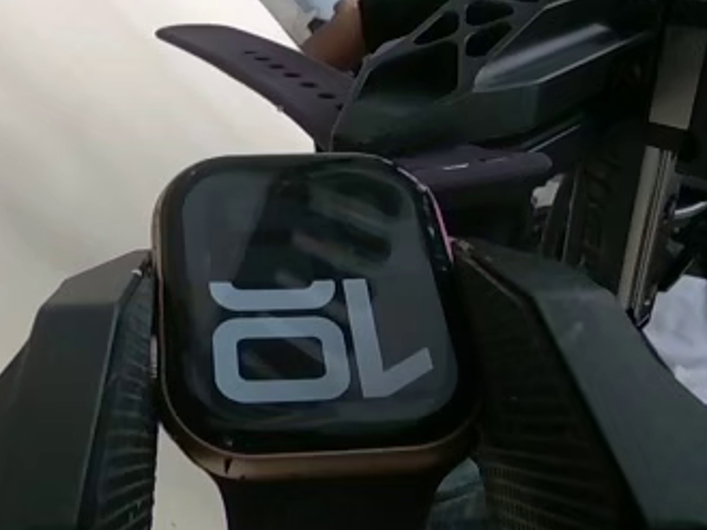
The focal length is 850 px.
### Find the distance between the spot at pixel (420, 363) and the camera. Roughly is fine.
0.09 m

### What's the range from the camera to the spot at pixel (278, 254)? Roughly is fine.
0.09 m

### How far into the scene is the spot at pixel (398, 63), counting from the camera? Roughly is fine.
0.12 m

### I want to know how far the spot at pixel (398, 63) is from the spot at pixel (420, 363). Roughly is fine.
0.05 m

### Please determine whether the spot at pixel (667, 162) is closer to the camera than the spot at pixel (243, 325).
Nope

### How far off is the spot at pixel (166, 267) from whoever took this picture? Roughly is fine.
0.09 m

